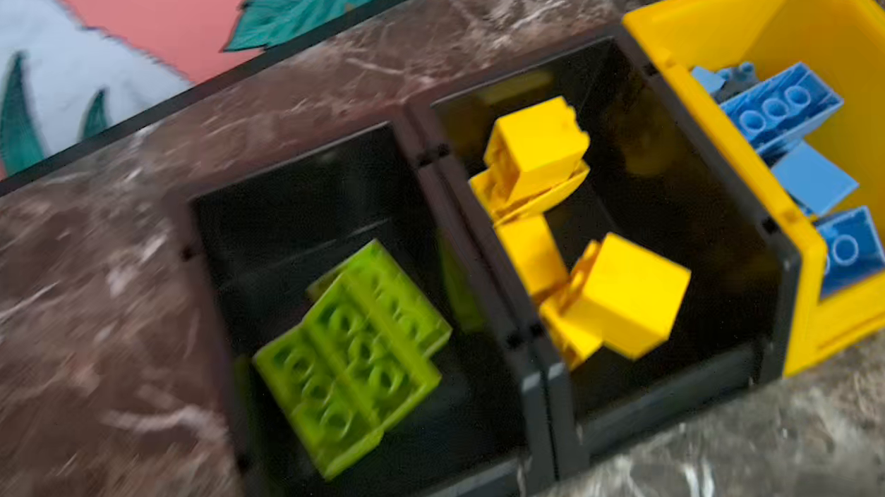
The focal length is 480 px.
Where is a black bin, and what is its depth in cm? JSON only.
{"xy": [269, 221], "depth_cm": 25.1}
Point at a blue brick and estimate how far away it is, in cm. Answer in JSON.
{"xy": [857, 259], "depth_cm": 24.4}
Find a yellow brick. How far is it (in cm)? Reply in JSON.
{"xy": [622, 297], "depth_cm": 20.6}
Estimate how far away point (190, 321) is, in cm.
28.2
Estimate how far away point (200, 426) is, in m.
0.261
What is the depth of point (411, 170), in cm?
22.2
